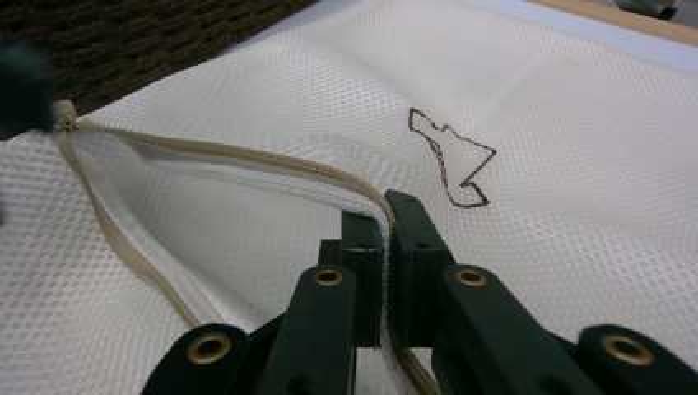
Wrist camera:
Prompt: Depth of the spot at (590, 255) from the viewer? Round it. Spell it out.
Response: six inches

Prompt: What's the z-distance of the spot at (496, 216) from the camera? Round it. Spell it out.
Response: seven inches

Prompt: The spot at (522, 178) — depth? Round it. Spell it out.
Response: seven inches

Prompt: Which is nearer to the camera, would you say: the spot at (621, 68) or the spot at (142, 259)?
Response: the spot at (142, 259)

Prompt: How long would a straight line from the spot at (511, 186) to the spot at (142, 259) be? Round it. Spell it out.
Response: seven inches

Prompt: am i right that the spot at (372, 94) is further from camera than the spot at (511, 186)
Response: yes

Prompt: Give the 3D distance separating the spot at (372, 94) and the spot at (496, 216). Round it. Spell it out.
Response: four inches

